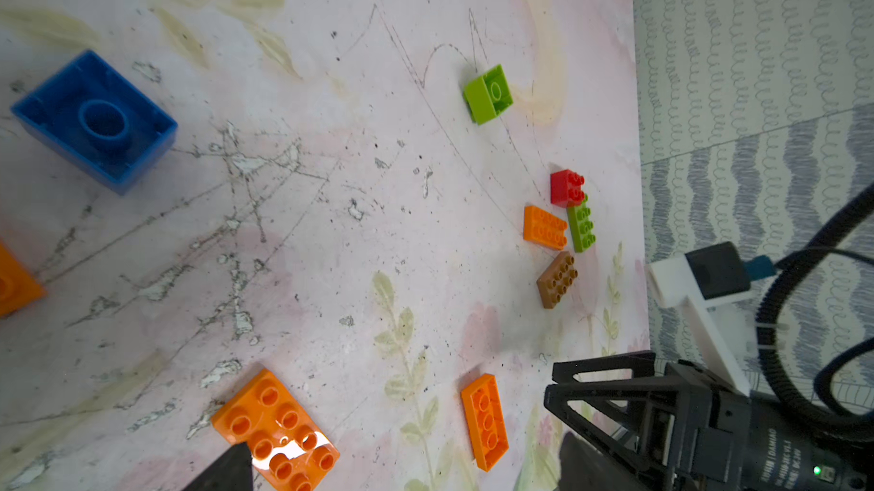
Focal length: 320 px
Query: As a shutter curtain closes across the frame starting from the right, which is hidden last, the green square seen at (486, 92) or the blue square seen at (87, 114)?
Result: the blue square
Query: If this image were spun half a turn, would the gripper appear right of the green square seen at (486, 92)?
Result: yes
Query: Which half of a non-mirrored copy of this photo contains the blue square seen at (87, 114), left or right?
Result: left
